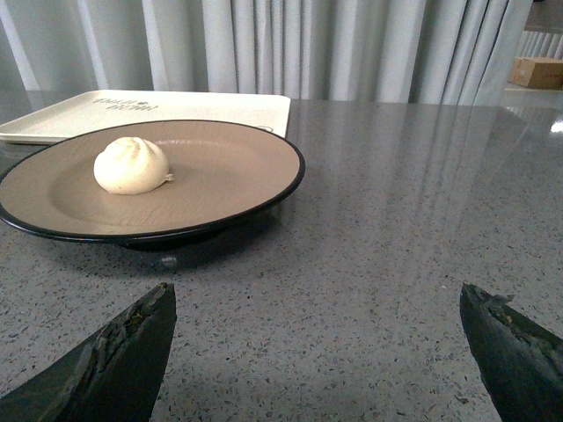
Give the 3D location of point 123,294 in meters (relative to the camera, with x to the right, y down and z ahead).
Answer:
(-0.099, 0.050, 0.217)

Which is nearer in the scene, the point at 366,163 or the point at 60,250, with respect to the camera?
the point at 60,250

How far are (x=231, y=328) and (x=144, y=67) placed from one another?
0.68 m

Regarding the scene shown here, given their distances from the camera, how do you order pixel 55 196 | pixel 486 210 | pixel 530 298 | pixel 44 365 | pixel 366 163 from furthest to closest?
pixel 366 163, pixel 486 210, pixel 55 196, pixel 530 298, pixel 44 365

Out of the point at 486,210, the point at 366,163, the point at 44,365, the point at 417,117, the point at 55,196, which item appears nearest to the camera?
the point at 44,365

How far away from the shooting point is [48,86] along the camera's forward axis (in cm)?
72.9

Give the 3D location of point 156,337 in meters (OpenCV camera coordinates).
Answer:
(-0.031, 0.030, 0.087)

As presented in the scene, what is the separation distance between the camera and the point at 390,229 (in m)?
0.29

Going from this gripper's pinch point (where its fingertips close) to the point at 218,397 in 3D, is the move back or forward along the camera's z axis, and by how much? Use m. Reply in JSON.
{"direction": "forward", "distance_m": 0.060}

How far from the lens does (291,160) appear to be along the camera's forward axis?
11.41 inches

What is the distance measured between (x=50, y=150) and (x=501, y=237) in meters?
0.38

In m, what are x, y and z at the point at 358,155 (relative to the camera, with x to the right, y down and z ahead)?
(0.096, -0.076, 0.441)

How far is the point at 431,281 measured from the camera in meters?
0.23

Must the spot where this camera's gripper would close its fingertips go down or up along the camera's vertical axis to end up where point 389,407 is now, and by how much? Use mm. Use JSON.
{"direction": "down", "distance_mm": 65}

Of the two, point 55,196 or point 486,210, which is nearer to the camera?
point 55,196

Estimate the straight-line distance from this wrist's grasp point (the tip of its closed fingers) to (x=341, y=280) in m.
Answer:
0.14

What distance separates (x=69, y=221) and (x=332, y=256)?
17.4 centimetres

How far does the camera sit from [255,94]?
0.70 m

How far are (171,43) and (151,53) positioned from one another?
0.144 feet

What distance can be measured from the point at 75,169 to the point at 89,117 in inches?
12.92

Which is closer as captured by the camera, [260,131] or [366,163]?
[260,131]

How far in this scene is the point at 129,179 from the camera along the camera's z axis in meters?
0.27

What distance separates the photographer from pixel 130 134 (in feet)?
1.15

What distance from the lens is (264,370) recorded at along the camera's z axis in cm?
17.3

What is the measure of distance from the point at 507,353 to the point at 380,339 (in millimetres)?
115

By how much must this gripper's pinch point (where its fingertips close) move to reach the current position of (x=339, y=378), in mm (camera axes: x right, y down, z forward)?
(20, 57, 70)

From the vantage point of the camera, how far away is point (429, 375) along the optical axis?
0.564 feet
